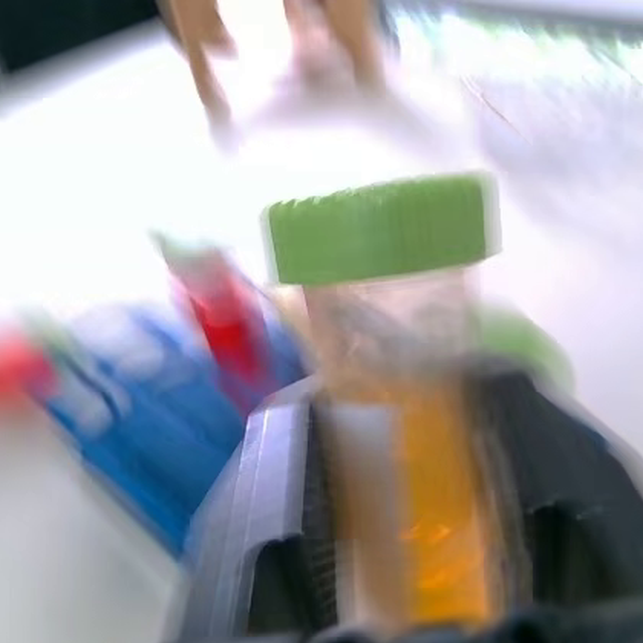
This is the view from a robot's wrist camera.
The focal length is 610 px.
Q1. How wide is the green cap located at (414, 225), so I know how far to open the claw? In millimeters, please.
A1. A grasp on the green cap located at (414, 225) requires a jaw opening of about 11 mm.

Q2. How far away from the viewer does the green cap located at (414, 225) sit? In millimeters, please.
A2. Along the camera's viewing axis, the green cap located at (414, 225) is 76 mm out.

Q3. Estimate the actual length of the green cap located at (414, 225). In millimeters, please.
A3. The physical length of the green cap located at (414, 225) comes to roughly 28 mm.

